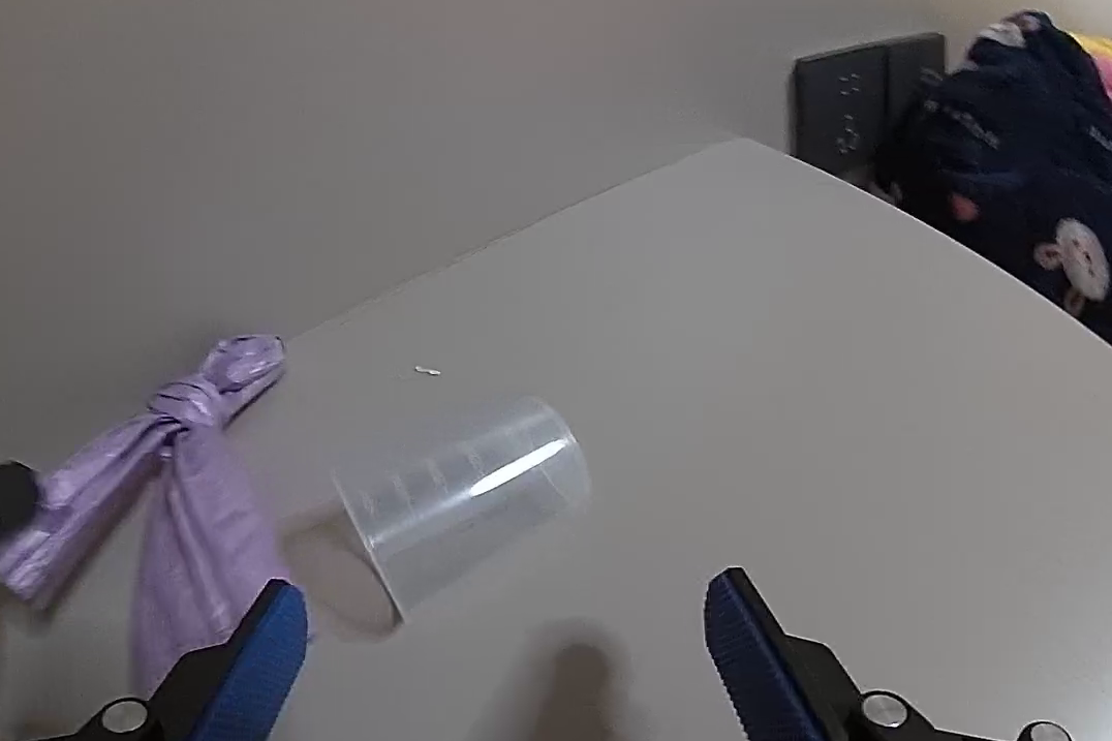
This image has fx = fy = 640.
> Distance, the plastic cup at x=461, y=511 to the purple bag at x=208, y=562? Reply in plain English.
Somewhere around 7.7 cm.
> Quick one: depth of the purple bag? Reply in plain English.
That's 16.9 cm.
> Tell me if the plastic cup would slide into a 20 cm opening without touching the sides. True or false?
true
